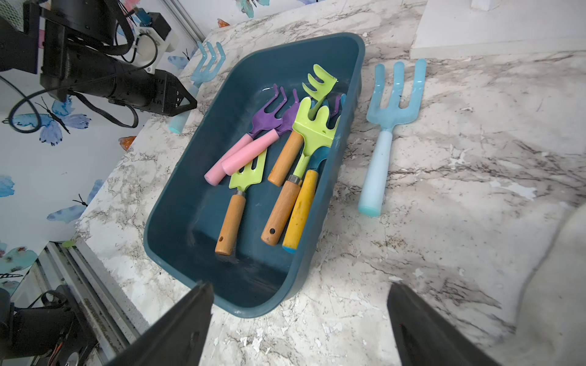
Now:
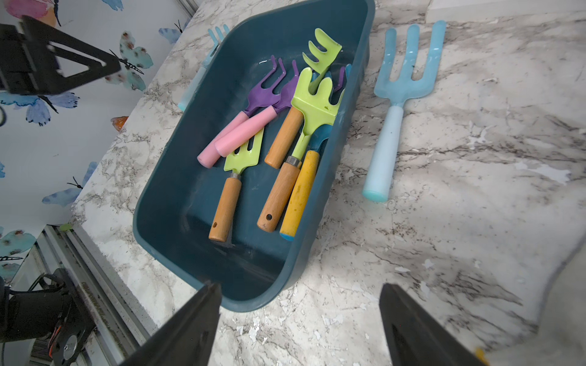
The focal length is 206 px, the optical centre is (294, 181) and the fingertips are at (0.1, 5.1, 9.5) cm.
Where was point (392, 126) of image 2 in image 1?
[383, 149]
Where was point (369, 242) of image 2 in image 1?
[365, 254]
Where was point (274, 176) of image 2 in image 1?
[277, 193]
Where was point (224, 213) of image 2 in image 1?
[230, 227]
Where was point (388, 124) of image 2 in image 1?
[380, 147]
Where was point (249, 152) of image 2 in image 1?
[253, 171]
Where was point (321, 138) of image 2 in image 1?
[320, 159]
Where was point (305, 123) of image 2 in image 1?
[305, 145]
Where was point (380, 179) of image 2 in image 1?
[373, 196]
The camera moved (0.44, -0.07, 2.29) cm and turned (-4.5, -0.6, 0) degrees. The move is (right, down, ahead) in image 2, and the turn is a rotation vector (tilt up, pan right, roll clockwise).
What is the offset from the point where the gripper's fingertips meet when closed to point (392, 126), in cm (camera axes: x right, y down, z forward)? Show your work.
Match in image 1: (383, 149)
Lens distortion: small
Without the rotation = (383, 149) rotated by (4.5, 0.6, 0) degrees = (387, 132)
Parallax in y = 132 - 126 = 6 px, too small to triangulate
Estimated depth ≈ 22.0 cm
Right of the camera ≈ 10.5 cm
Down from the camera ≈ -5.5 cm
From the fingertips = (right, down, depth) - fingertips = (10.5, -5.5, 22.0) - (0.1, 5.1, 9.5) = (10.4, -10.6, 12.5) cm
Between the fingers? no
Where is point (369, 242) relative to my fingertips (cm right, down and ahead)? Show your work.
Match in image 1: (365, 254)
Lens distortion: small
Without the rotation = (365, 254) rotated by (4.5, 0.6, 0) degrees = (366, 236)
Parallax in y = 236 - 242 = -6 px, too small to triangulate
Estimated depth ≈ 20.7 cm
Right of the camera ≈ 7.6 cm
Down from the camera ≈ 5.8 cm
From the fingertips = (right, down, depth) - fingertips = (7.6, 5.8, 20.7) - (0.1, 5.1, 9.5) = (7.5, 0.7, 11.2) cm
Between the fingers? no
